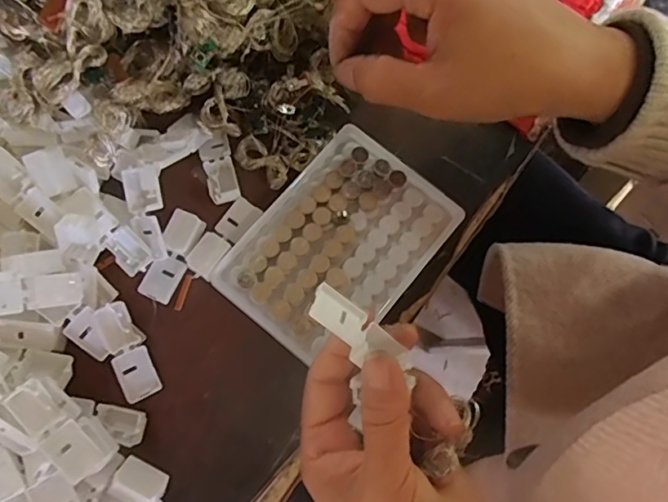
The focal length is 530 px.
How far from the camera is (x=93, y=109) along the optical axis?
0.924 feet

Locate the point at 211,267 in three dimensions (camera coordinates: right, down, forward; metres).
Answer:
(-0.072, 0.010, 0.309)

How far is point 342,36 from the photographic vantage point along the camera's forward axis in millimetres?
258

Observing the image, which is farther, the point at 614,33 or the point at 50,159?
the point at 50,159

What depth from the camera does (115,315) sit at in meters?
0.297

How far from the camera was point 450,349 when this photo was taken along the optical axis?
3.351 feet

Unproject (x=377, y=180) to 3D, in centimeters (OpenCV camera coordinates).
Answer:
(2.7, -4.3, 32.2)

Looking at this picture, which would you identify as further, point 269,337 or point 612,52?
point 269,337

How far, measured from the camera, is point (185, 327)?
0.311 meters

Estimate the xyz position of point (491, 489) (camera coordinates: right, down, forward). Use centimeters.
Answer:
(9.7, 14.6, 32.4)

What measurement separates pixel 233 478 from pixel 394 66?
232 mm

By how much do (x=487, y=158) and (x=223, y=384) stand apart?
0.215 metres

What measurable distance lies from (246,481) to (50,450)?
0.331 ft

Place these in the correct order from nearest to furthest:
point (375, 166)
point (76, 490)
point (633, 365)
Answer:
point (76, 490), point (375, 166), point (633, 365)

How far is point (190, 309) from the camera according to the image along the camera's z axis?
312mm

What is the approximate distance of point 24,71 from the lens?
26.2 centimetres

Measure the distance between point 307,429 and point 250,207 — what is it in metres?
0.141

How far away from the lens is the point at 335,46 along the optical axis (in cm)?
26.2

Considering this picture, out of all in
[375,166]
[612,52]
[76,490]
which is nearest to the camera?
[612,52]

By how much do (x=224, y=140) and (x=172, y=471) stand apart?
19.8cm

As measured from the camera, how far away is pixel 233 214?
326mm

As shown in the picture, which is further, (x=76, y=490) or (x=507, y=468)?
(x=507, y=468)

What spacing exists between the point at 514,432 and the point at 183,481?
0.713 ft
